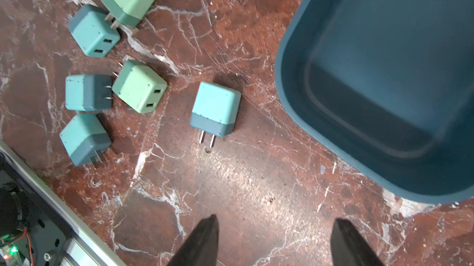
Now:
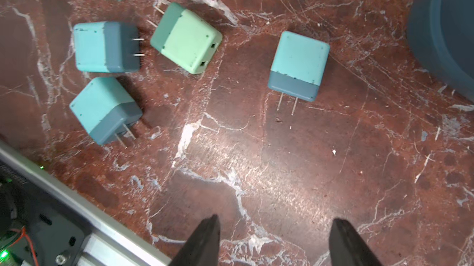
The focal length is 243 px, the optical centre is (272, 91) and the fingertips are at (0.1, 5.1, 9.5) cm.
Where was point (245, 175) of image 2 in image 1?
[182, 196]
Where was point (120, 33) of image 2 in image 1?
[93, 82]
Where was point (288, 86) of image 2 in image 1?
[204, 125]
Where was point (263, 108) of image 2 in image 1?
[196, 141]
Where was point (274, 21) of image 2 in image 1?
[204, 71]
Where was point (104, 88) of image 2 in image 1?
[81, 123]
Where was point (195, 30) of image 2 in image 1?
[140, 80]
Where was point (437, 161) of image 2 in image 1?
[335, 193]
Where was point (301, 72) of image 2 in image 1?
[213, 114]
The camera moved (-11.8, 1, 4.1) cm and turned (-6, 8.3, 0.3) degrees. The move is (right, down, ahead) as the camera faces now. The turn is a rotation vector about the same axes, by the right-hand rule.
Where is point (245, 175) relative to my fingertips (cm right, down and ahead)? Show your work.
In image 1: (182, 196)
Lens distortion: small
Without the rotation = (182, 196) rotated by (6, -8.3, -0.3) degrees = (145, 173)
Parallax in x = 145 - 245 = -100 px
Pixels from centre = 145 - 272 = -127 px
Depth = (focal length * move right - pixels from centre * move ahead) / parallax = (243 * (-11.8) - (-127) * 4.1) / (-100) = (-2867.4 - (-520.7)) / (-100) = -2346.7 / (-100) = 23.5 cm
Right of the camera ≈ -2.6 cm
Down from the camera ≈ 7.6 cm
Offset = (right, down, depth) - fingertips = (-2.6, 7.6, 23.5) - (0.1, 5.1, 9.5) = (-2.7, 2.5, 14.0) cm
Is that point where the fingertips would close? no
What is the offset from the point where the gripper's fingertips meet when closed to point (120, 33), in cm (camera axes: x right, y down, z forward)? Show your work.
In image 1: (93, 82)
Lens distortion: small
Without the rotation = (93, 82) rotated by (6, -8.3, -0.3) degrees = (29, 55)
Parallax in x = 29 - 120 = -91 px
Pixels from centre = 29 - 272 = -243 px
Depth = (focal length * move right - pixels from centre * move ahead) / parallax = (243 * (-11.8) - (-243) * 4.1) / (-91) = (-2867.4 - (-996.3)) / (-91) = -1871.1 / (-91) = 20.6 cm
Right of the camera ≈ -13.0 cm
Down from the camera ≈ -4.6 cm
Offset = (right, down, depth) - fingertips = (-13.0, -4.6, 20.6) - (0.1, 5.1, 9.5) = (-13.1, -9.7, 11.1) cm
Is that point where the fingertips would close? no
